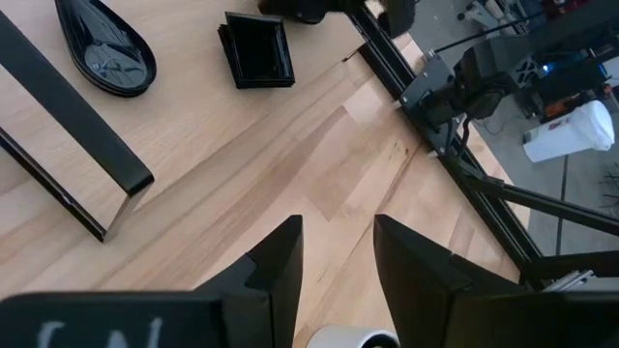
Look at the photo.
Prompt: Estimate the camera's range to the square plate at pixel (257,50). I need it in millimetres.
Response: 300 mm.

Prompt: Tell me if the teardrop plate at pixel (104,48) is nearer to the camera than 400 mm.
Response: Yes.

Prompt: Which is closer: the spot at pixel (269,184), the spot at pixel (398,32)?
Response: The spot at pixel (398,32).

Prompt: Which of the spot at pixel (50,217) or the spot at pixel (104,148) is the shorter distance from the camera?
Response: The spot at pixel (104,148).

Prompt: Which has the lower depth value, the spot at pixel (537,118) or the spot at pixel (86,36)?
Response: The spot at pixel (86,36).

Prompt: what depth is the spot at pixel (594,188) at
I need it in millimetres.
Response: 3797 mm.

